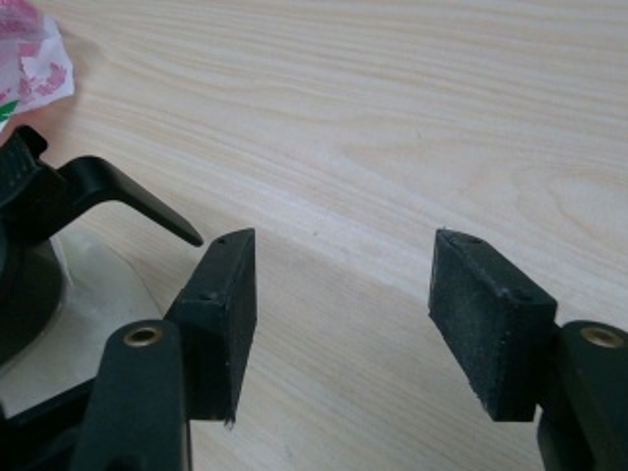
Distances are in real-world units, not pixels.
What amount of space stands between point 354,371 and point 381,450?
0.088 feet

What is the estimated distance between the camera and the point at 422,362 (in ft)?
0.495

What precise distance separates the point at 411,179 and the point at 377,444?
107 mm

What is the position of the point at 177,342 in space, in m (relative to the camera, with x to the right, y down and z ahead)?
(-0.021, 0.017, 0.066)

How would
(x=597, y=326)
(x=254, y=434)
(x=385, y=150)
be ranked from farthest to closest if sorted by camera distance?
(x=385, y=150) → (x=254, y=434) → (x=597, y=326)

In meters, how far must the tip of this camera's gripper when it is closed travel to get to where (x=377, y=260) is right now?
0.064

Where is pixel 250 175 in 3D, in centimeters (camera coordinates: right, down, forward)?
(-3.1, -3.0, 21.0)

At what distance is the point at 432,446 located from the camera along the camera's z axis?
138 mm

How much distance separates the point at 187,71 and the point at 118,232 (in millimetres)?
114

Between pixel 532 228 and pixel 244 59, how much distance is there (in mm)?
186

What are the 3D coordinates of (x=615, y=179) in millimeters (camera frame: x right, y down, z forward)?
(118, -22, 168)

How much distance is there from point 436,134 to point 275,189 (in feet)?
0.259

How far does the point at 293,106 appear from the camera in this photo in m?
0.226

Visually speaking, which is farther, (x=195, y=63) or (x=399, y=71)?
(x=195, y=63)

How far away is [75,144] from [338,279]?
0.187 m

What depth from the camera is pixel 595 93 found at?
189 mm

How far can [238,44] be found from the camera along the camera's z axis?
0.264 metres

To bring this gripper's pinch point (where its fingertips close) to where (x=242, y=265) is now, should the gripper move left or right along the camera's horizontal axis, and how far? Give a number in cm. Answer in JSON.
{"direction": "left", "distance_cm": 2.2}

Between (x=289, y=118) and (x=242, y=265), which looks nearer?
(x=242, y=265)

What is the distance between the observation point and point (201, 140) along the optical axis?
0.230 metres

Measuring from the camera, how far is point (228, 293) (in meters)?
0.075

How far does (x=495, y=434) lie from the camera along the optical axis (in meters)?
0.136

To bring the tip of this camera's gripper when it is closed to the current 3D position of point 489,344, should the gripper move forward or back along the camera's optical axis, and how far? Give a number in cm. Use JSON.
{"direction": "back", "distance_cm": 3.7}

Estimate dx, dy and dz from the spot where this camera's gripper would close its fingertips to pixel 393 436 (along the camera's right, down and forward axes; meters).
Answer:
(0.019, 0.060, 0.029)

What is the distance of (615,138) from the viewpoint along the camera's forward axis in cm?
17.7

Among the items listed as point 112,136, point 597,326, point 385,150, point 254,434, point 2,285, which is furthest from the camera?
point 112,136
